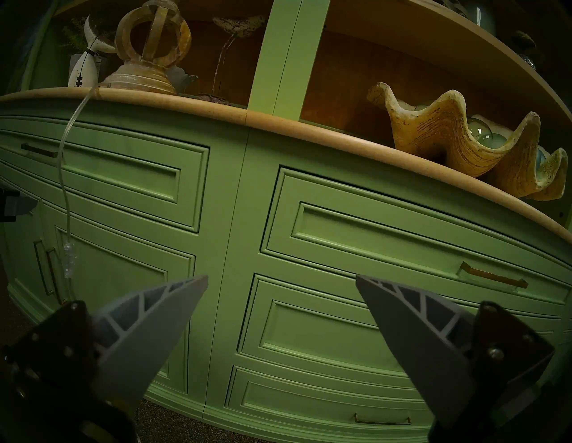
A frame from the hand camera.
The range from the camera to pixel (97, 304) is 45 centimetres.
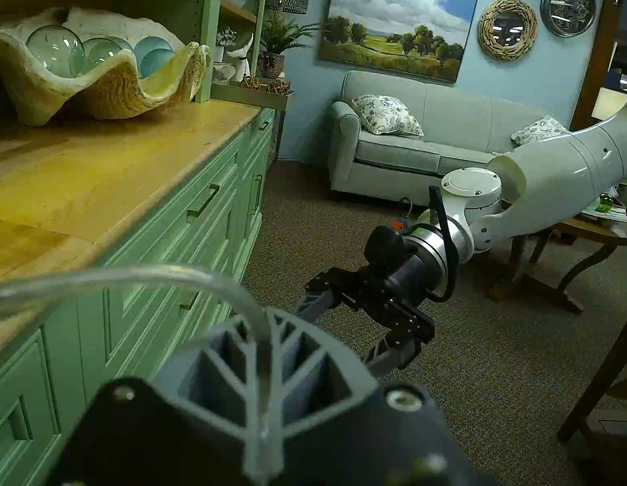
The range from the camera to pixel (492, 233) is 51 centimetres.
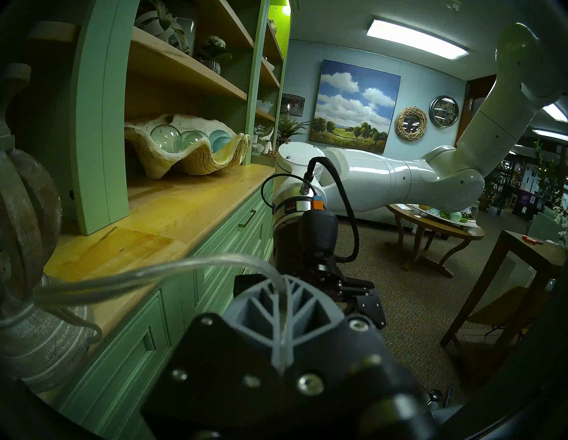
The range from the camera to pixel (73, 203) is 30 centimetres.
